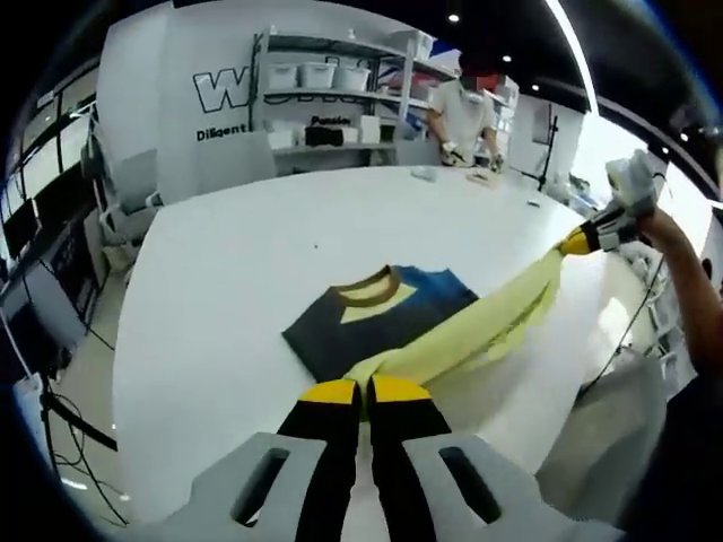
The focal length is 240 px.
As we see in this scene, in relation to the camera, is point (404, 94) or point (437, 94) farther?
point (404, 94)

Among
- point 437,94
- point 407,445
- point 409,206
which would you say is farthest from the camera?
point 437,94

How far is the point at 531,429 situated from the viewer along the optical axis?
22.0cm

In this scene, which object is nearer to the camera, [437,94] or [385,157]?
[437,94]

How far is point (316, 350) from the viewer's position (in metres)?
0.312

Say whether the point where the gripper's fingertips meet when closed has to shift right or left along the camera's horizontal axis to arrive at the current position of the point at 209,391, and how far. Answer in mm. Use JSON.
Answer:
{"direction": "left", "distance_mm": 207}

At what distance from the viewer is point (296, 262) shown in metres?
0.476

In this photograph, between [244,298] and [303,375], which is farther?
[244,298]

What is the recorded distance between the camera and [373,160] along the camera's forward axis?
2866 mm

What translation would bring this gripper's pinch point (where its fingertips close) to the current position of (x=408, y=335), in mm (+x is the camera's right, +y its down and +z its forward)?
(65, 48, 223)

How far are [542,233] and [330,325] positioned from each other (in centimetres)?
90.6

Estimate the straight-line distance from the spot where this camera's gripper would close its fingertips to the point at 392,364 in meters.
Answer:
0.017

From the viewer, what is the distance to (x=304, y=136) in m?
1.852

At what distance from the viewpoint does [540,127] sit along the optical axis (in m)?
1.441

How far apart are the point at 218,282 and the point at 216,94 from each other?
2353 mm

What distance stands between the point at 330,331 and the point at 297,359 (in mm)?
65

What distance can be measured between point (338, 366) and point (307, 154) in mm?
2560

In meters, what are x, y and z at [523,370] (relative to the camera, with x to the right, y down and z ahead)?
(0.253, 0.162, 0.302)

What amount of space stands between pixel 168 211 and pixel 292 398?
2.796 feet

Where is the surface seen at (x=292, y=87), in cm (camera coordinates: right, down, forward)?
(-62.7, -153.2, 150.6)

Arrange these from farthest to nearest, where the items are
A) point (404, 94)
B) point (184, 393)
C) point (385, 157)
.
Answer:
point (385, 157)
point (404, 94)
point (184, 393)

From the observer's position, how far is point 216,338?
30.9 cm

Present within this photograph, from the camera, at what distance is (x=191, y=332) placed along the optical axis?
306 millimetres

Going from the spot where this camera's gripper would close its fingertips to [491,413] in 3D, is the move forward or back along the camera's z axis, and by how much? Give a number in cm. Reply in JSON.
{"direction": "forward", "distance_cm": 12.6}

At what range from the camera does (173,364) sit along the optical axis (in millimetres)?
253

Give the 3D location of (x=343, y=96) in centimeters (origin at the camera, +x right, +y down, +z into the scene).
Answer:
(-26.7, -202.6, 225.5)

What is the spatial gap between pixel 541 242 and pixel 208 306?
0.995 m
